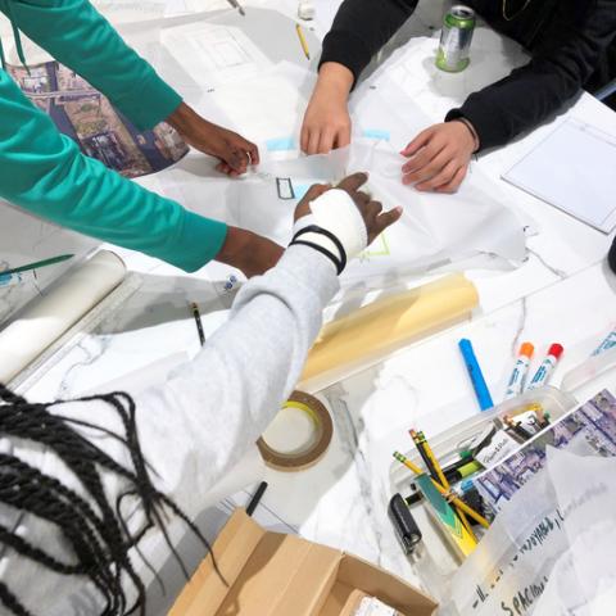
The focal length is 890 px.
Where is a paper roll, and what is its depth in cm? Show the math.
Pixel: (385, 329)
Opposite edges: (298, 385), (472, 284)
Apparent size = sqrt((472 - 298)^2 + (385 - 284)^2) = 201 px
Actual size: about 31.3 cm
Distance = focal length * actual size / apparent size = 890 * 31.3 / 201 = 138.6 cm
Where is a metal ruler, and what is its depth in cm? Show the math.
Pixel: (75, 335)
Opposite edges: (13, 390), (140, 276)
Apparent size = sqrt((140 - 13)^2 + (390 - 276)^2) = 171 px
Actual size: about 26.7 cm
Distance = focal length * actual size / apparent size = 890 * 26.7 / 171 = 139.0 cm
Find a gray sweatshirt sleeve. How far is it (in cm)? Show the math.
Pixel: (236, 376)
Opposite edges: (162, 487), (321, 256)
Apparent size = sqrt((321 - 162)^2 + (487 - 256)^2) = 280 px
Actual size: about 33.7 cm
Distance = focal length * actual size / apparent size = 890 * 33.7 / 280 = 107.1 cm
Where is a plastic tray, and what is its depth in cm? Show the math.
Pixel: (475, 427)
Opposite edges: (390, 474), (569, 393)
Apparent size = sqrt((569 - 390)^2 + (474 - 393)^2) = 196 px
Actual size: about 28.3 cm
Distance = focal length * actual size / apparent size = 890 * 28.3 / 196 = 128.5 cm
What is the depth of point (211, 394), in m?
1.03
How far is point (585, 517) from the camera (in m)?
1.07
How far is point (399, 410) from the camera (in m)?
1.33
